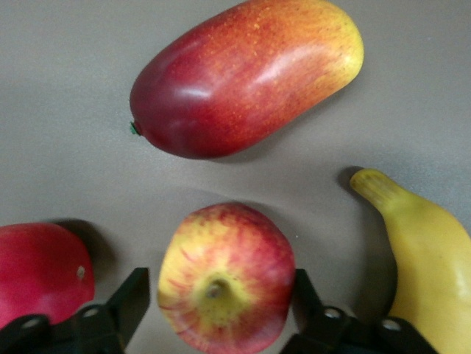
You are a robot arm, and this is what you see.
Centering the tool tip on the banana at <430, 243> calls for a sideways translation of 11 cm right.
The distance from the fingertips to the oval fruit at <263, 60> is 12 cm.
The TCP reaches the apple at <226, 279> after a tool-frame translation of 1 cm right, 2 cm up and 3 cm back.
